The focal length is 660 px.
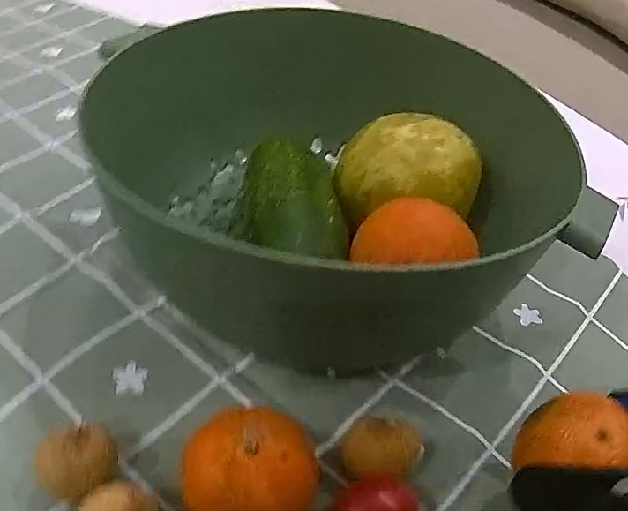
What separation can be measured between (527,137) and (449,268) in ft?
0.421

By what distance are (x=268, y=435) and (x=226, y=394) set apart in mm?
54

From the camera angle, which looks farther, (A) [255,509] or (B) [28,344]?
(B) [28,344]

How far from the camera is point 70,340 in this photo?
24.9cm

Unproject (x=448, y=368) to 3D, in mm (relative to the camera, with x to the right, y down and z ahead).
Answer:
(54, 44, 259)

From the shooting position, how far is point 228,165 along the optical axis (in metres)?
0.333

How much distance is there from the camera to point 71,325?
0.838ft

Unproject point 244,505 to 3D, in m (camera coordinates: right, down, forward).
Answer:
(-0.019, 0.070, 0.177)

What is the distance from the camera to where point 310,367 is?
0.792 ft

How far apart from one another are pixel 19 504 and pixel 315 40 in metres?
0.252

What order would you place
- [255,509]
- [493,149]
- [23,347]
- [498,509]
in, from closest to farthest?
[255,509] → [498,509] → [23,347] → [493,149]

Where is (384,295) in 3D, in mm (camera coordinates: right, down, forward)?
(20, 11, 188)

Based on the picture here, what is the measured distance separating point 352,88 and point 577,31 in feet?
1.161

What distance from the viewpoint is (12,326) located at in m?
0.252

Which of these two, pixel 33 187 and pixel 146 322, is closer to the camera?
pixel 146 322

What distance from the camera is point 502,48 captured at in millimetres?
513

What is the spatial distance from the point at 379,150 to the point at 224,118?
88 mm

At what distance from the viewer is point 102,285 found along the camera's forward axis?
0.896 ft

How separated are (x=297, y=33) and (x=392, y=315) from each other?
18.1cm

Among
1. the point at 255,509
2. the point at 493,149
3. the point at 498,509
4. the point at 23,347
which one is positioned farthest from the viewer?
the point at 493,149

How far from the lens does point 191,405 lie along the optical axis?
23.3cm

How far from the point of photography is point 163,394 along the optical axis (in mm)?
235

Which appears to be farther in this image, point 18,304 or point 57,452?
point 18,304
